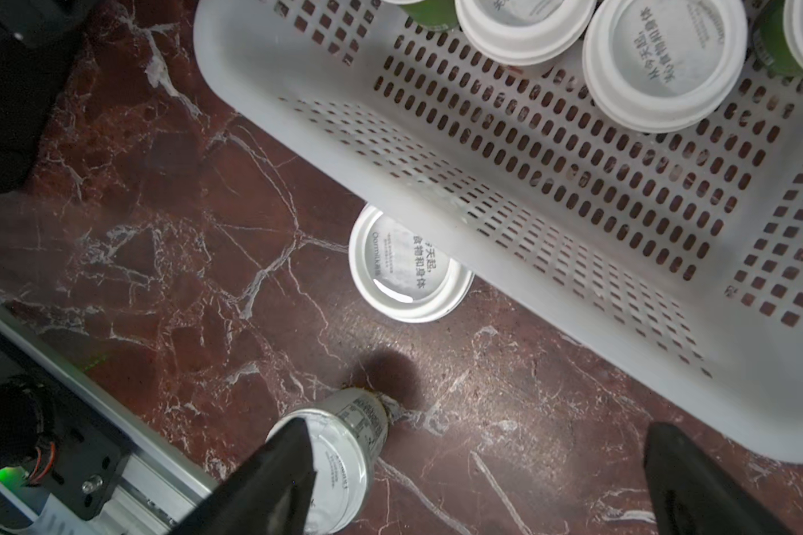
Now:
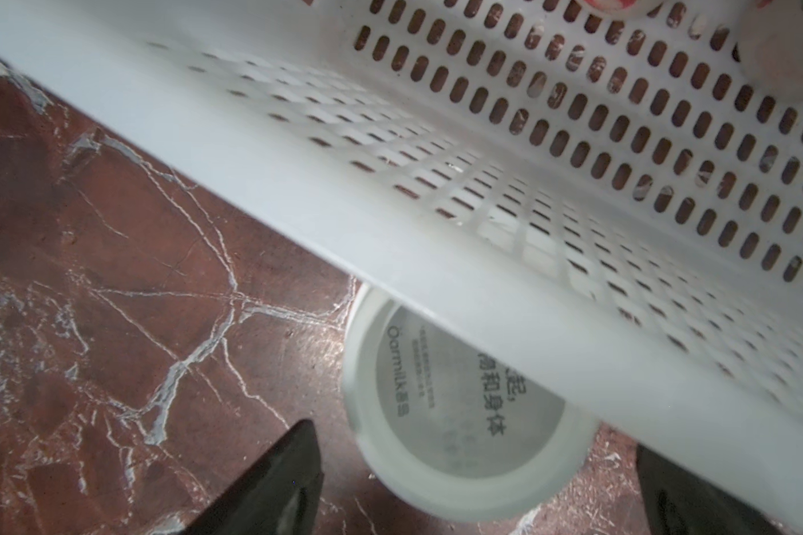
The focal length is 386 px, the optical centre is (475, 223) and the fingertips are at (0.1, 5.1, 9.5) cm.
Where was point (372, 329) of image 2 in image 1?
[363, 232]
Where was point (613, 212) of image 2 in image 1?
[514, 191]
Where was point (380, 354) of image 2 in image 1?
[367, 244]
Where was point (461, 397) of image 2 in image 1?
[405, 259]
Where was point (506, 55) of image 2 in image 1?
[459, 96]
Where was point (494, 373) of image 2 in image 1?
[420, 246]
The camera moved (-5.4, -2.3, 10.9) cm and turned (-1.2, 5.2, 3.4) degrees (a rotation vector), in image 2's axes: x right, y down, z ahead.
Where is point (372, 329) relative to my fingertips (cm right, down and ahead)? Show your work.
In image 1: (363, 232)
Lens distortion: small
With the camera's turn undone = (363, 232) rotated by (1.2, -5.2, -3.4) degrees = (324, 232)
Parallax in y = 232 - 329 = -97 px
Pixels from centre = 232 - 223 = 9 px
Depth = (focal length * move down - pixels from centre * move ahead) / parallax = (386 * (-2.3) - 9 * 10.9) / (-97) = (-887.8 - 98.1) / (-97) = -985.9 / (-97) = 10.2 cm
Right of the camera: about -2.7 cm
Down from the camera: about 2.6 cm
Offset = (right, down, depth) - fingertips = (-2.7, 2.6, 10.2) - (0.1, 5.1, 9.5) = (-2.8, -2.5, 0.7) cm
Between the fingers? no
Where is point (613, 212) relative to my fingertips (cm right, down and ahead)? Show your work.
In image 1: (514, 191)
Lens distortion: small
With the camera's turn undone = (514, 191) rotated by (1.2, -5.2, -3.4) degrees = (477, 182)
Parallax in x = 477 - 613 = -136 px
Pixels from centre = 477 - 475 = 2 px
Depth = (focal length * move right - pixels from centre * move ahead) / parallax = (386 * (-5.4) - 2 * 10.9) / (-136) = (-2084.4 - 21.8) / (-136) = -2106.2 / (-136) = 15.5 cm
Right of the camera = (x - centre x) * depth / focal length = (613 - 475) * 15.5 / 386 = 5.5 cm
Down from the camera = (y - centre y) * depth / focal length = (212 - 223) * 15.5 / 386 = -0.4 cm
Offset = (right, down, depth) - fingertips = (5.5, -0.4, 15.5) - (0.1, 5.1, 9.5) = (5.4, -5.5, 6.0) cm
Between the fingers? no
